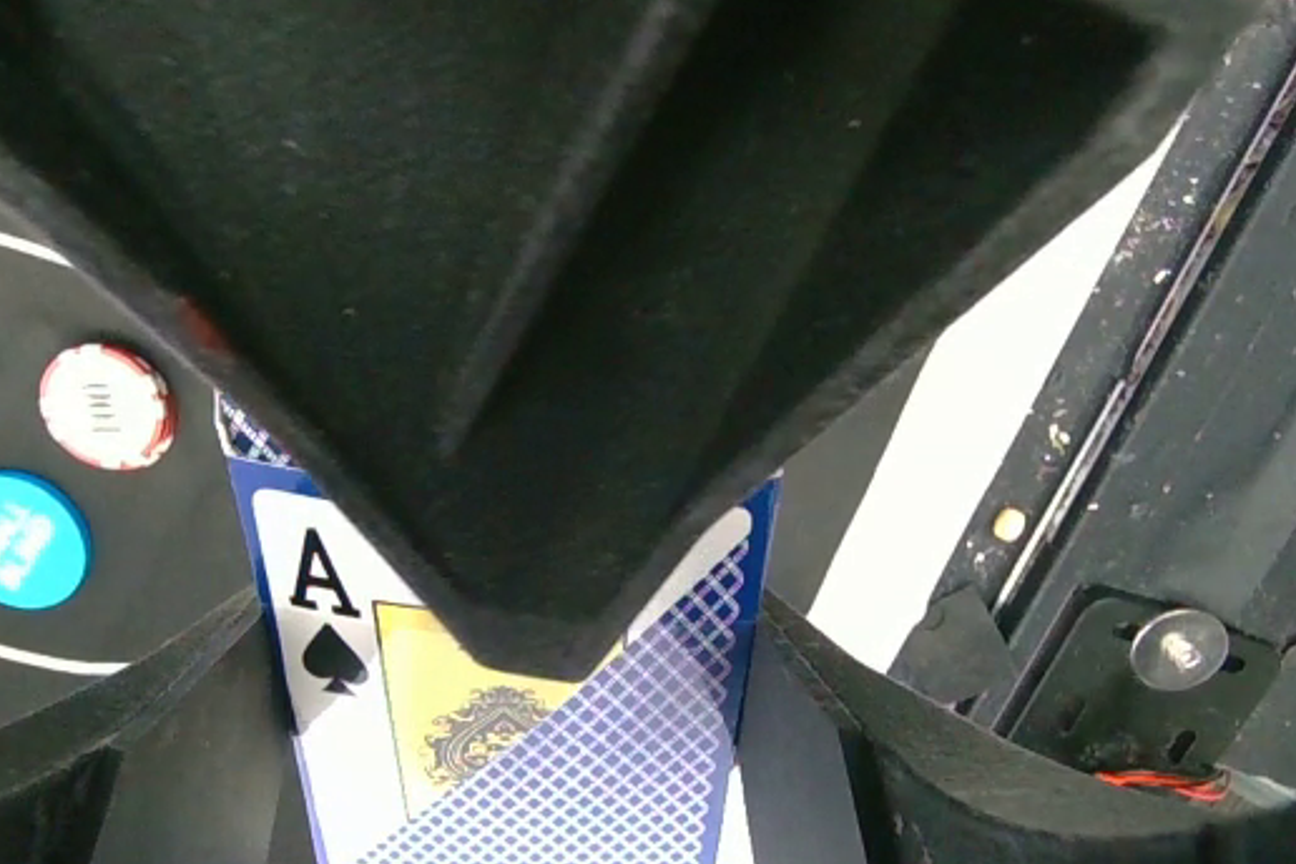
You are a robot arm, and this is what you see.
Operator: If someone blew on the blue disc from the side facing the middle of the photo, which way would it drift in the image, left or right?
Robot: left
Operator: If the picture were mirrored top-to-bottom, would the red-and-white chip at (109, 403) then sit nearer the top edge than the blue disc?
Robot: no
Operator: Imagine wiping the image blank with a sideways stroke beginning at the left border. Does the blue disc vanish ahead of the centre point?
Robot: yes
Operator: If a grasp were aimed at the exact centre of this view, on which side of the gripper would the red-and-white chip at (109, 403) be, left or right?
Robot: left
